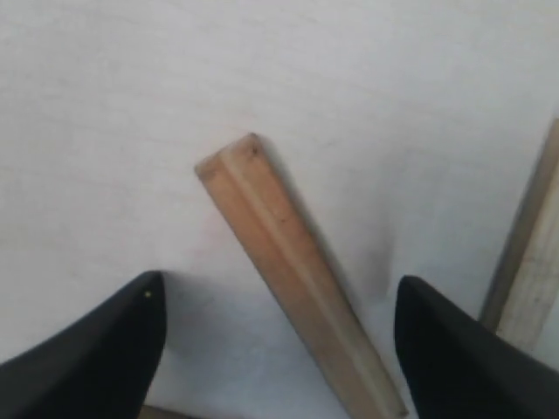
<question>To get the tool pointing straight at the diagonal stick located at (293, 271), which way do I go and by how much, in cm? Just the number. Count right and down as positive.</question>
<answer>(0.3, -0.7)</answer>
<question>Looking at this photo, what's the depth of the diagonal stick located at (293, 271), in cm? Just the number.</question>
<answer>12.3</answer>
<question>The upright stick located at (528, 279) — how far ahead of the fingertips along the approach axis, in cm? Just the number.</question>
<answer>2.6</answer>
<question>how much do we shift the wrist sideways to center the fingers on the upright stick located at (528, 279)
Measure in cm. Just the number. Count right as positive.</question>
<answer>8.3</answer>
